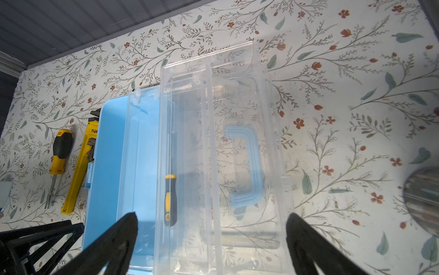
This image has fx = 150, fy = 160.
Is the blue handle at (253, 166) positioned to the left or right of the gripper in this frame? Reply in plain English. To grasp the blue handle at (253, 166), the jaws have to slide right.
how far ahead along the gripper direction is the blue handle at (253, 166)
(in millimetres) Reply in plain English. The remaining forward travel before the fingers are even with the blue handle at (253, 166) is 151 millimetres.
